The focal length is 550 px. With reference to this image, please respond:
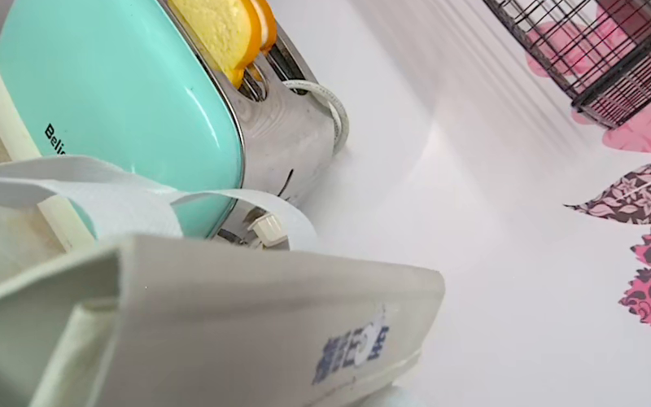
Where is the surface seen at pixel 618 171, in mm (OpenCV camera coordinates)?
(214, -24, 420)

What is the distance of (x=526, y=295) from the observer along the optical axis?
46.5 cm

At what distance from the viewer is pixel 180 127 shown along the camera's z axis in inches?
14.21

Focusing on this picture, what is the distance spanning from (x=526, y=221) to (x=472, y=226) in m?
0.05

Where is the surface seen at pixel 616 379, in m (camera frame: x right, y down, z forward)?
(0.212, 0.119, 0.432)

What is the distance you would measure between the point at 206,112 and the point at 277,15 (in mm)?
280

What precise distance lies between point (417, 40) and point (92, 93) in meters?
0.29

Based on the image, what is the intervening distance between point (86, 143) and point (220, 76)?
0.394 ft

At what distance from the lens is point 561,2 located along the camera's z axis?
422mm

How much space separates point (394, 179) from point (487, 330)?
0.484 feet

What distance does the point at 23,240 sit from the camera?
0.41m

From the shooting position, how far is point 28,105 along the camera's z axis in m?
0.42

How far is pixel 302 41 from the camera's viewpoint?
1.904 ft

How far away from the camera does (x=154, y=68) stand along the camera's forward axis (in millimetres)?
361

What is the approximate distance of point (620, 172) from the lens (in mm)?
419

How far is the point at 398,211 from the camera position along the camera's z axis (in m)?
0.53

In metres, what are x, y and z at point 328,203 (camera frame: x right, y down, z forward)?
(0.000, -0.002, 0.571)
